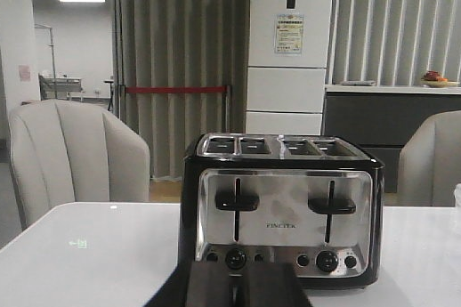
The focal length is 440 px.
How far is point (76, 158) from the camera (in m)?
1.627
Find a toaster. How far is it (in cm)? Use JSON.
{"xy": [294, 199], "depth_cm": 53.8}
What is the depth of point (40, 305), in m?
0.531
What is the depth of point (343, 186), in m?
0.533
